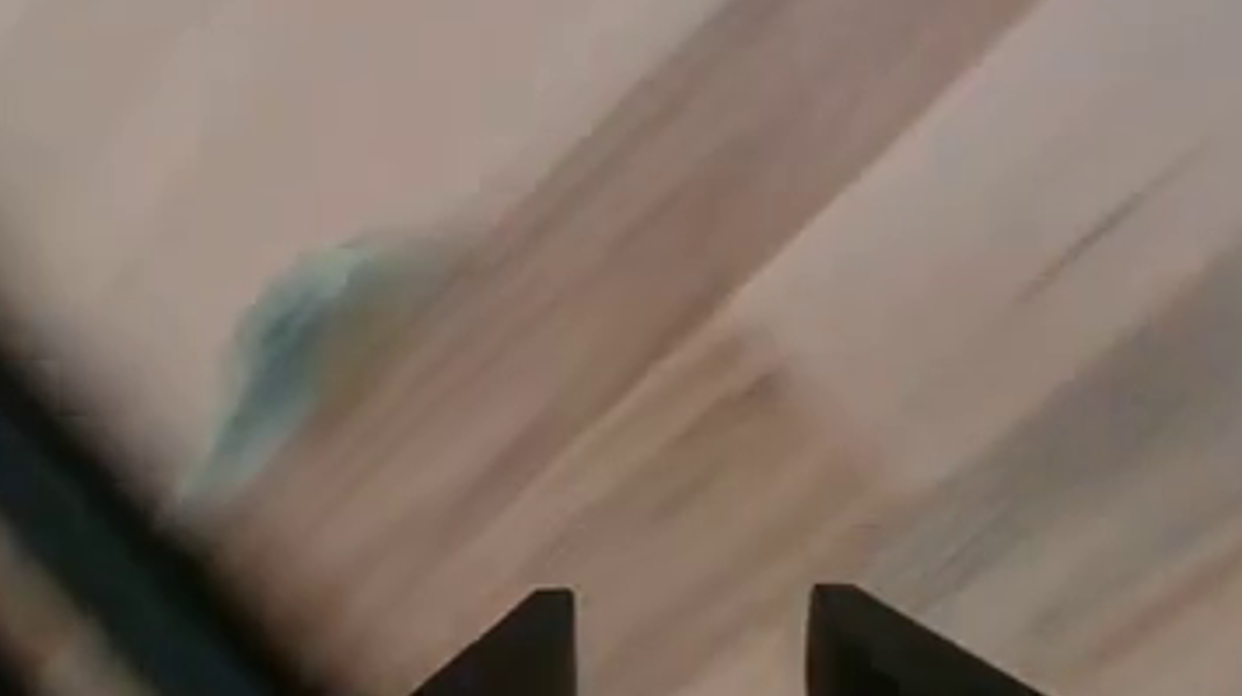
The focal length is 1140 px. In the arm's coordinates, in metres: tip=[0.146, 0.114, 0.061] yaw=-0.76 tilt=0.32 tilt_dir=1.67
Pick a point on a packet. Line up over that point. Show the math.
Packet: pixel (295, 365)
Spot straight below the gripper: (779, 491)
Error right in the image: about -0.085 m
Error up in the image: about 0.018 m
Image right, in the arm's axes = (cos(yaw), sin(yaw)) = (cos(-0.76), sin(-0.76)) = (0.725, -0.689)
Image up, in the arm's axes = (-sin(yaw), cos(yaw)) = (0.689, 0.725)
Move = error right * image right + error up * image up = -0.085 * (0.725, -0.689) + 0.018 * (0.689, 0.725) = (-0.049, 0.072) m
Target = tip + move = (0.146, 0.114) + (-0.049, 0.072) = (0.097, 0.186) m
Distance to move = sqrt((-0.049)^2 + 0.072^2) = 0.087 m
Lined up to begin with (within 0.02 m)? 0.087 >= 0.02, so no
